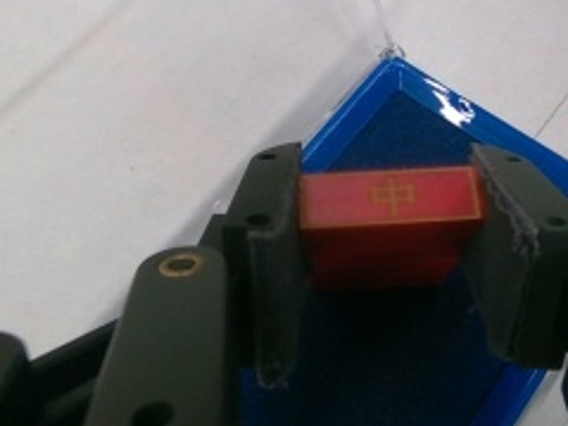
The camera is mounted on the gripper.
Find the depth of the shallow tray seen at (509, 408). Measure in cm.

10.9 cm

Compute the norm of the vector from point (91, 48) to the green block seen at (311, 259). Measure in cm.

no green block in view

Give me the range from the camera to the blue tray seen at (405, 424). Measure in cm.

11.2 cm

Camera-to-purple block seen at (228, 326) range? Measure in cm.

no purple block in this image

Camera-to-point (281, 36) range? Measure in cm.

17.9 cm

Point to a red rectangular block.

(390, 224)

